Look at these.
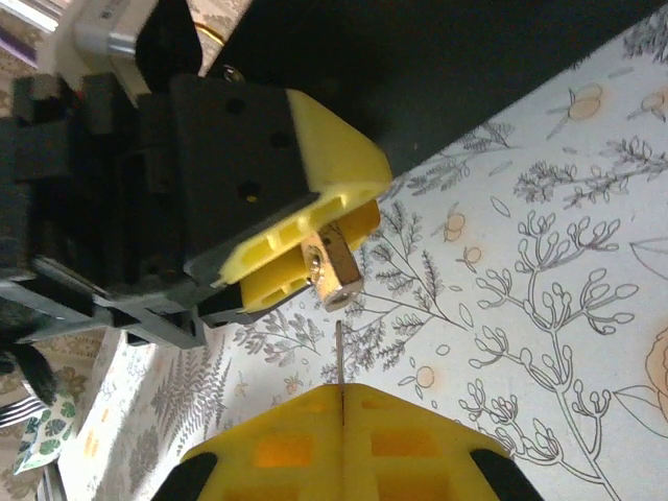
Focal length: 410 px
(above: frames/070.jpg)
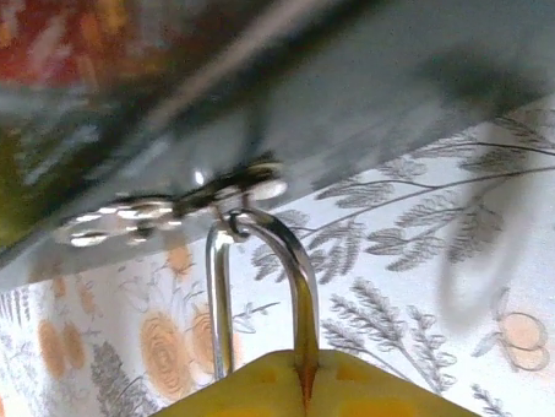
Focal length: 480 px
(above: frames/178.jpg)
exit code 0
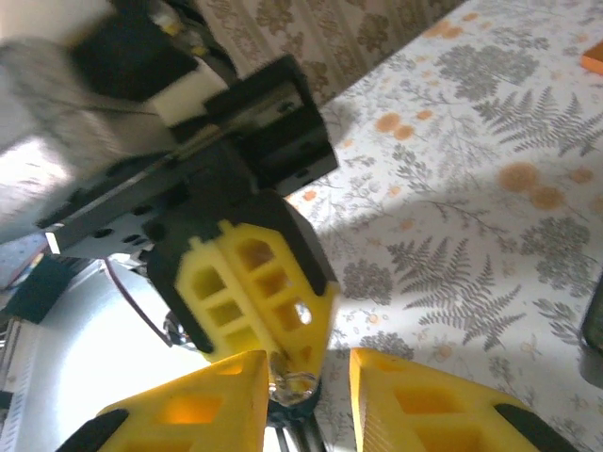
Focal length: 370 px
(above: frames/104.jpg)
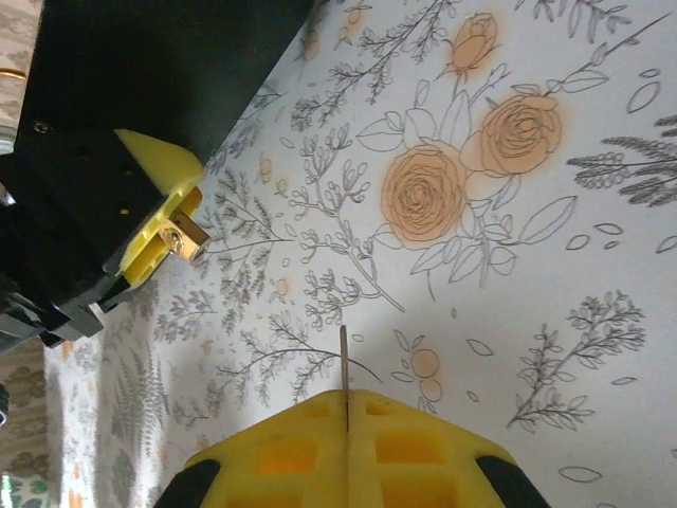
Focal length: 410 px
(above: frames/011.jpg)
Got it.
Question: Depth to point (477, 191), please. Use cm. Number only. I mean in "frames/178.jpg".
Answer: 10.9

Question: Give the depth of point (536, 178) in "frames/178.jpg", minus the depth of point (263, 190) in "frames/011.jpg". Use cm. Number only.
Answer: -13.9

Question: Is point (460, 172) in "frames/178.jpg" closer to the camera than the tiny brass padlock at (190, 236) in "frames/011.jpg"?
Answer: Yes

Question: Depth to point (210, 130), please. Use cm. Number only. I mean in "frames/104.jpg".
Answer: 12.2

